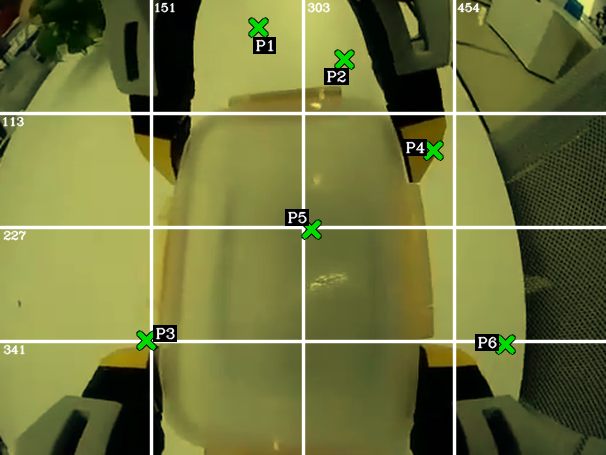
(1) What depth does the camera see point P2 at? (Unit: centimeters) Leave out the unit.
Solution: 23.0
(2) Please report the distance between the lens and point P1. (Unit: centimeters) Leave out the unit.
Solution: 27.5
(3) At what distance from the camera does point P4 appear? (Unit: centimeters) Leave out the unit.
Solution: 10.5
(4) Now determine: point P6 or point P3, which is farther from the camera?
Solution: point P3
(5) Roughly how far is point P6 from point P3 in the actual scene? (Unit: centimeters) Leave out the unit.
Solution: 27.7
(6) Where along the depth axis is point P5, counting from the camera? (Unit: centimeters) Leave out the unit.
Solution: 13.8
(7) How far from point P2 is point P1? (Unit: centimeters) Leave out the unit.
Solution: 15.4
